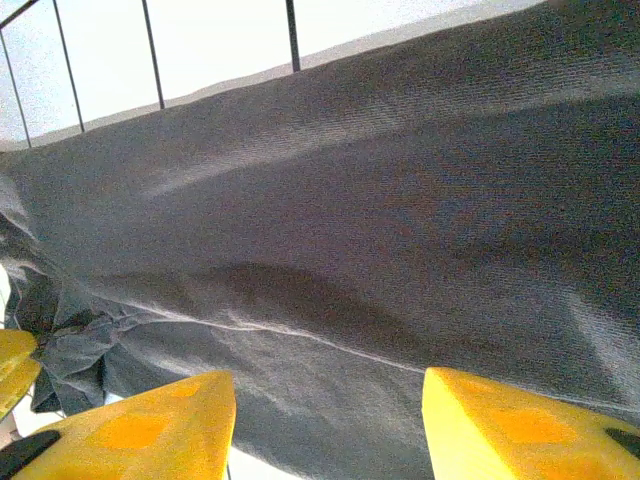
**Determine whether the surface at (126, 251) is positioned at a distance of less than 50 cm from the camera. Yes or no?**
Yes

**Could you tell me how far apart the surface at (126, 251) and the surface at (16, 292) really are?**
I'd say 25.6 cm.

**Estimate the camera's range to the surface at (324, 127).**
16.7 cm.

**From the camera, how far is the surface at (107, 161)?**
It's 25.6 cm away.

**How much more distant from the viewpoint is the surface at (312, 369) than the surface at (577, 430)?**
The surface at (312, 369) is farther by 14.1 cm.

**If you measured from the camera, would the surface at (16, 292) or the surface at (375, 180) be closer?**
The nearer one is the surface at (375, 180).

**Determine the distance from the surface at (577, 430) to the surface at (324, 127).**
Close to 13.7 cm.

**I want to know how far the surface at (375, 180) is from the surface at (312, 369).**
Roughly 10.3 cm.

